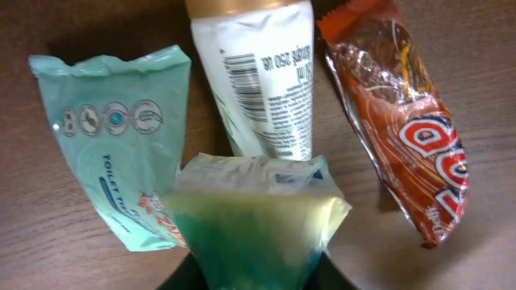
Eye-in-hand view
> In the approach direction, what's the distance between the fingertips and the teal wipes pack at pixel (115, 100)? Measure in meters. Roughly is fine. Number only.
0.04
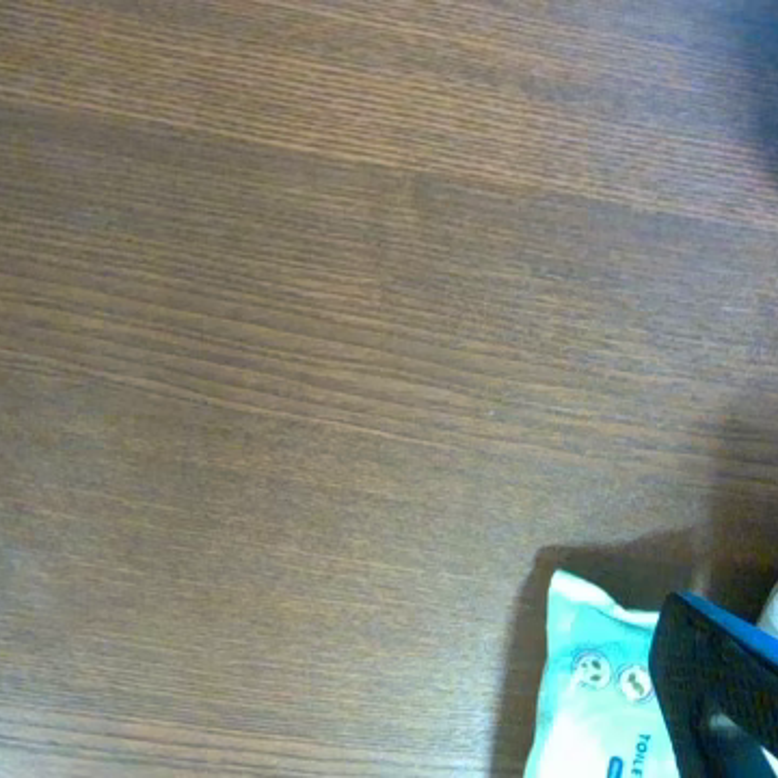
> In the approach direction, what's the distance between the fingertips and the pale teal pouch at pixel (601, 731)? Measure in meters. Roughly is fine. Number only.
0.11
